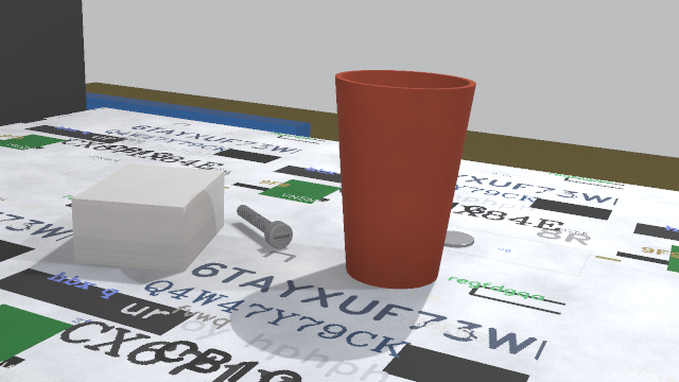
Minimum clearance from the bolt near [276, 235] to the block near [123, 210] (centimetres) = 1
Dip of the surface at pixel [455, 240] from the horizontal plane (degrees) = 2
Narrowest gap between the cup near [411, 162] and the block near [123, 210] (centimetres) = 8
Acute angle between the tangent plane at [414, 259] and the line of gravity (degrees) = 6
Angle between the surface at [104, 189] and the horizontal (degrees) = 0
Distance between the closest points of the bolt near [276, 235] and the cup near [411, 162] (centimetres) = 4
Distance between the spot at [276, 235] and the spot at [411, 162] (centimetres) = 11
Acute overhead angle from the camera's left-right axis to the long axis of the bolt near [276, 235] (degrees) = 59
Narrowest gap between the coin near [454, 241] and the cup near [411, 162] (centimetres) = 3
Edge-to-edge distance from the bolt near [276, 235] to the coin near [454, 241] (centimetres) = 9
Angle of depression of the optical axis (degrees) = 16
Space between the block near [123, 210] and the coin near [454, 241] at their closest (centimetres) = 13
